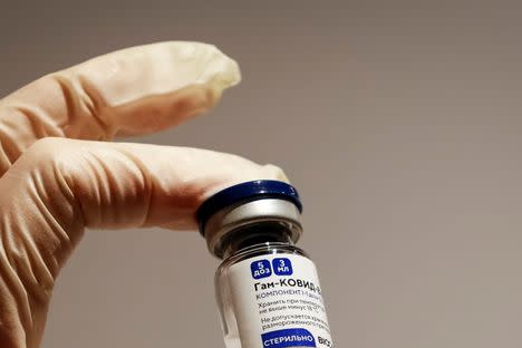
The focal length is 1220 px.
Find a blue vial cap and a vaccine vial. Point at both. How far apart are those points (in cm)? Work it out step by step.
Blue vial cap: pixel (247, 196), depth ~ 24.4 cm
Vaccine vial: pixel (268, 289), depth ~ 23.1 cm
Offset in the image plane ~ 1.9 cm
Depth offset = 24.4 - 23.1 = 1.3 cm
Total distance = sqrt(offset in the image plane**2 + depth offset**2) = sqrt(1.9**2 + 1.3**2) = 2.3 cm
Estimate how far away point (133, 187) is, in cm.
26.4
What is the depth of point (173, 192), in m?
0.265
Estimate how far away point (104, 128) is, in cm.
29.5
